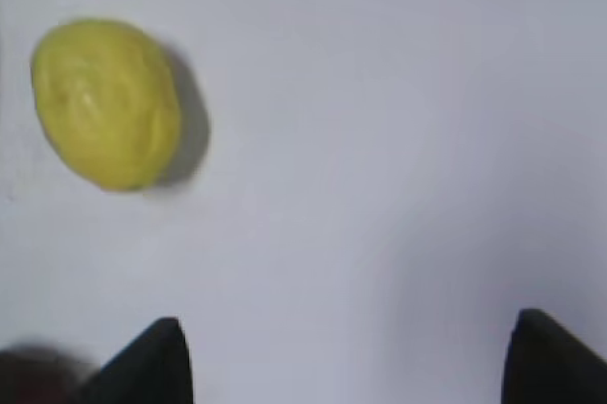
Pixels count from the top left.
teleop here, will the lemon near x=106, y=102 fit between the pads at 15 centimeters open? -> yes
